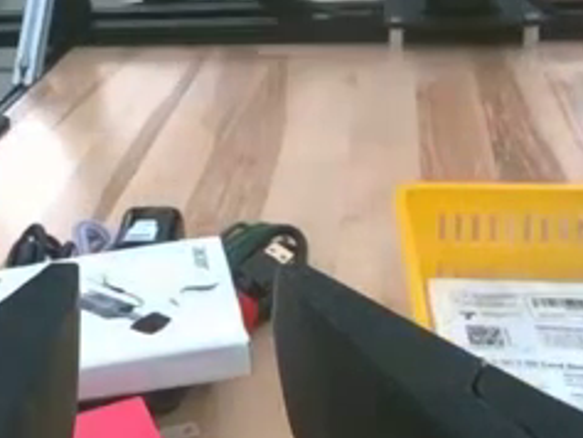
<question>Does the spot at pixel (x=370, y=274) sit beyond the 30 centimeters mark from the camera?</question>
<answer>Yep</answer>
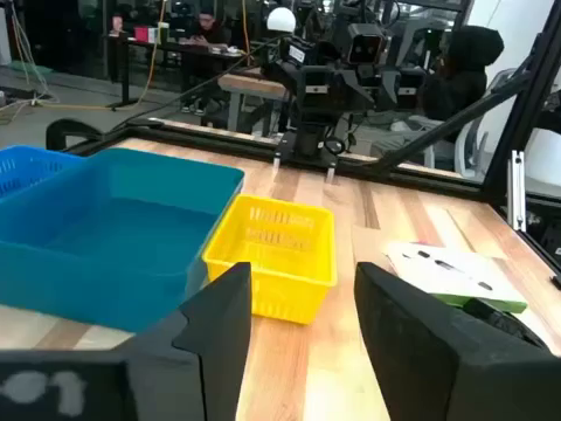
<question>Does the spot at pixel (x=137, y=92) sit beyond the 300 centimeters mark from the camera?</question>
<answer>Yep</answer>
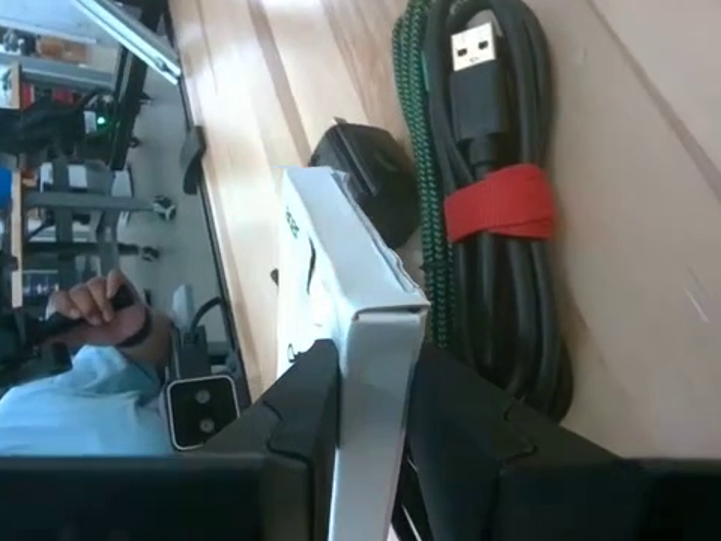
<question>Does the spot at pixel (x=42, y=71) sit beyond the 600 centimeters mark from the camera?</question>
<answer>Nope</answer>
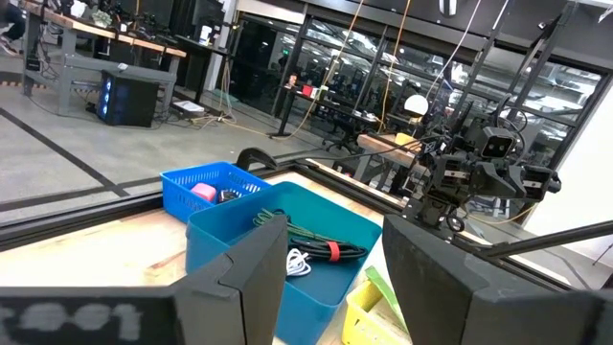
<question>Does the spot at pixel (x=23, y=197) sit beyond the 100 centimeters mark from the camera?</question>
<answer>Yep</answer>
